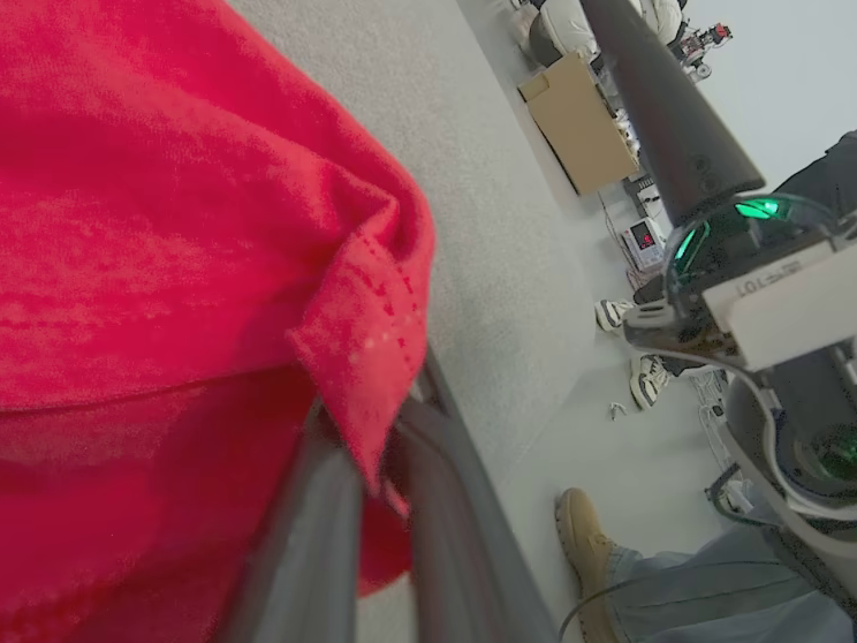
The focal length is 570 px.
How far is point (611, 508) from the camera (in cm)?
138.8
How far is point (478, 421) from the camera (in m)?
0.25
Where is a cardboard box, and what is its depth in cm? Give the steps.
Position in the image: (578, 125)
Edge pixels: (547, 68), (610, 184)
Size in the image = sqrt((610 - 547)^2 + (184 - 68)^2) = 132 px
Physical size ≈ 61.3 cm
Distance from the camera = focal length * physical size / size in the image = 570 * 61.3 / 132 = 264.7 cm
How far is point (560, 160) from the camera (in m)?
2.67
